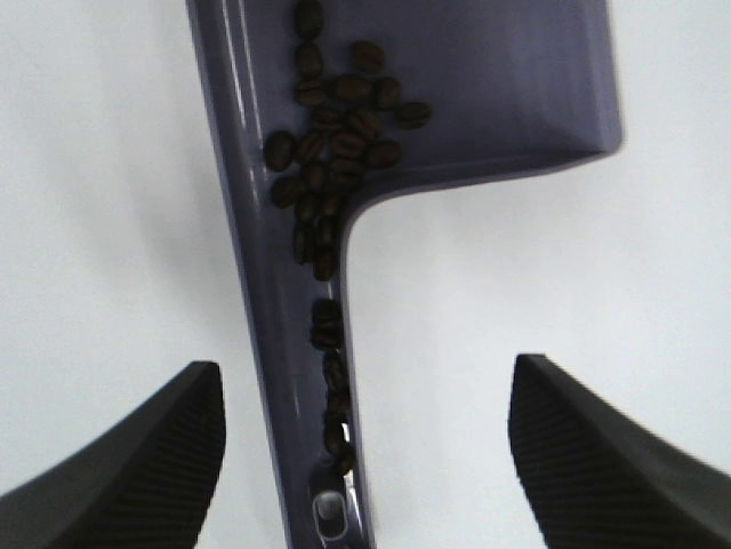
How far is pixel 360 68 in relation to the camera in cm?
18.8

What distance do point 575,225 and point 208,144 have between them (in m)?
0.137

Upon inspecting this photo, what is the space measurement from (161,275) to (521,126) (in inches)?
5.49

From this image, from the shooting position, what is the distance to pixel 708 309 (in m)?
0.236

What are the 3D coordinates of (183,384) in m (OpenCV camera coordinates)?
(-0.033, 0.025, 0.103)

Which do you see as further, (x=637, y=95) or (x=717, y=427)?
(x=717, y=427)

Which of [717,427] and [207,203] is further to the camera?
[717,427]

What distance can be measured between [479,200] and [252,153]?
8.3 centimetres

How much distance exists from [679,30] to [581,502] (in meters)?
0.171

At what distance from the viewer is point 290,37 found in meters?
0.183

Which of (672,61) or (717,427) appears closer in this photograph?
(672,61)

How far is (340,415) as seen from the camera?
22.8 centimetres

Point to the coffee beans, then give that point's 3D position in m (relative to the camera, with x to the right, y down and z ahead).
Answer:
(338, 126), at (-0.009, -0.042, 0.194)

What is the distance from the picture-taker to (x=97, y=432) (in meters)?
0.223

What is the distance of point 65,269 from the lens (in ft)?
0.656

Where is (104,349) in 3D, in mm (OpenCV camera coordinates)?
(-97, 37, 212)

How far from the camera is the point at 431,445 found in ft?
0.800

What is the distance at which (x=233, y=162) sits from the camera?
0.191 meters
